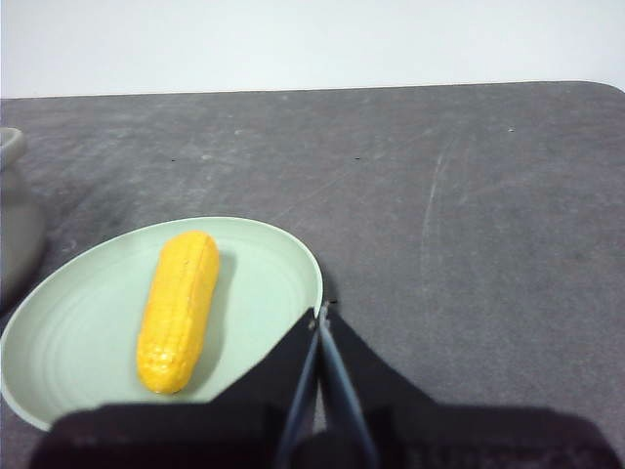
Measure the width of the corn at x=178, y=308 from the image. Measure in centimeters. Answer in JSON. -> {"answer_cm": 4}
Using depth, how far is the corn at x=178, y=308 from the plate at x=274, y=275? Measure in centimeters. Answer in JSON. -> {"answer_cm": 9}
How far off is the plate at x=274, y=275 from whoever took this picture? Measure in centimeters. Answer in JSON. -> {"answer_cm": 33}
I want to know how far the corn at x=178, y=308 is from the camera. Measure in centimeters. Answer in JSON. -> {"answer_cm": 26}
